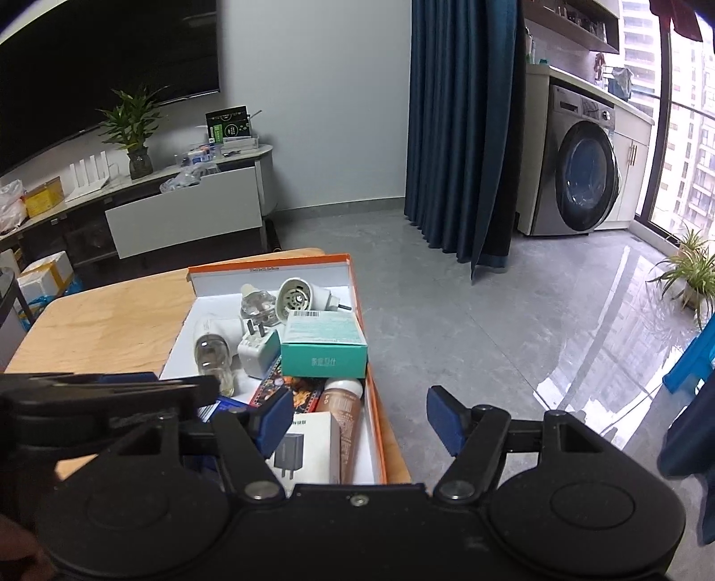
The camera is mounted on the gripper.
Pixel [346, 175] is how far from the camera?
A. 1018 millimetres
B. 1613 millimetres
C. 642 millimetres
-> B.
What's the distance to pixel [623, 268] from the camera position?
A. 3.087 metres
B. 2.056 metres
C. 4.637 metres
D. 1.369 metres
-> D.
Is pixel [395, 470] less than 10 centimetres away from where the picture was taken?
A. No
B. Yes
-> A.
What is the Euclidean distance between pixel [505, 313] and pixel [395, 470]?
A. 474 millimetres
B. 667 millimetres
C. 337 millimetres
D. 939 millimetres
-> D.
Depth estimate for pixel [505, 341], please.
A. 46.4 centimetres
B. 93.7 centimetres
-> B.
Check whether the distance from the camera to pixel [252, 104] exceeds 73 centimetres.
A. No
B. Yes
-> B.
